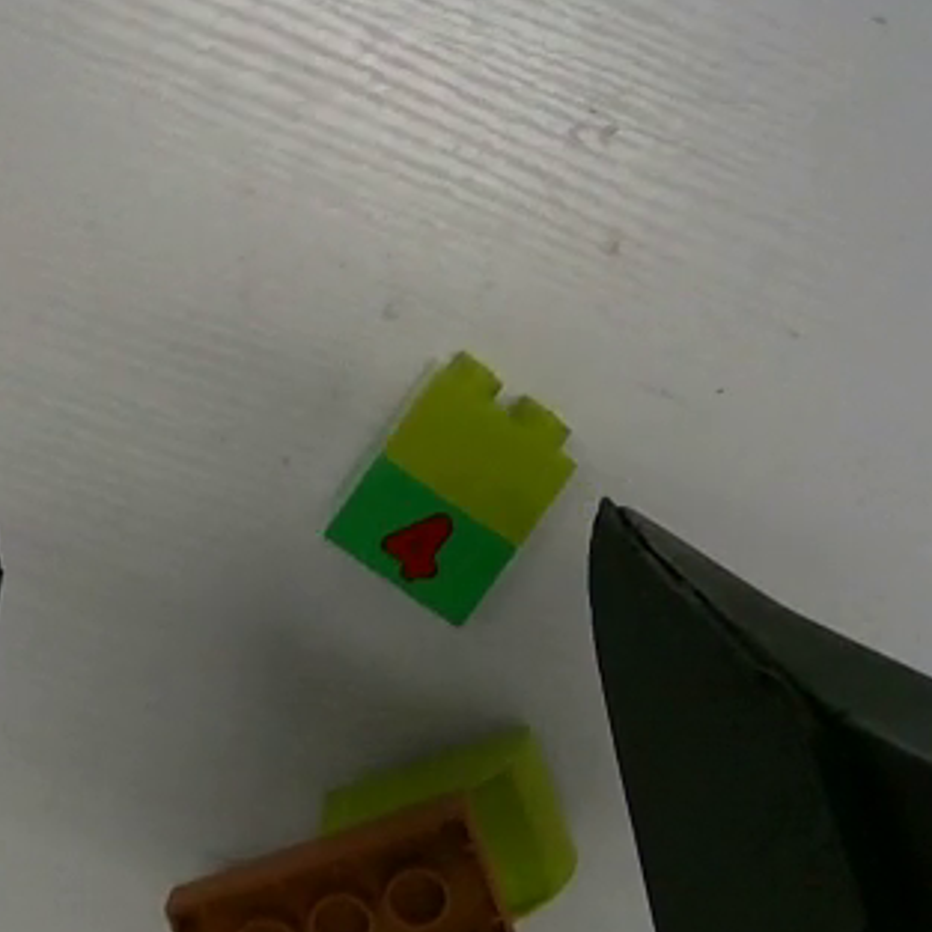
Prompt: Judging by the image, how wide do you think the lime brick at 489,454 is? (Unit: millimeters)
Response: It measures about 31 mm.

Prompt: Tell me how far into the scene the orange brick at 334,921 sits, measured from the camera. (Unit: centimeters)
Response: It's about 23.4 cm away.

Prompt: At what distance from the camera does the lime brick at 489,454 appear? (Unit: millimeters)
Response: Looks like 217 mm.

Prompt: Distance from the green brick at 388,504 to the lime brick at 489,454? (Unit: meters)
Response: I'd say 0.021 m.

